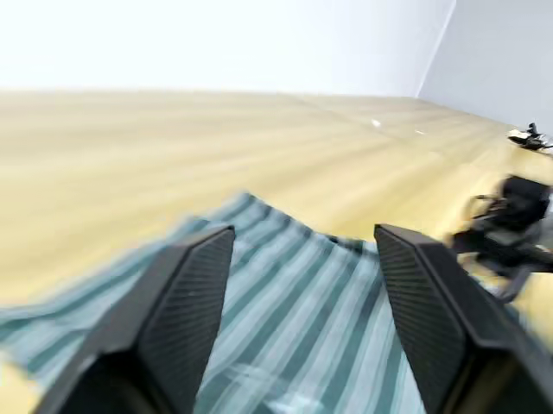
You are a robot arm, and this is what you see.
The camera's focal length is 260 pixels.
Query: how far is the striped cloth @ (294, 302) from the point at (54, 298) in real life
[meters] Just the number.
Result: 0.190
Query: 0.47 m — is the striped cloth @ (294, 302) closer than that to the camera? True or false?
Result: True
Query: At what distance from the camera does the point at (510, 192) appear in meters? Just the number.
Result: 0.269
Query: How far from the camera would you say the point at (23, 104) is in meters? Just the number.
Result: 0.461
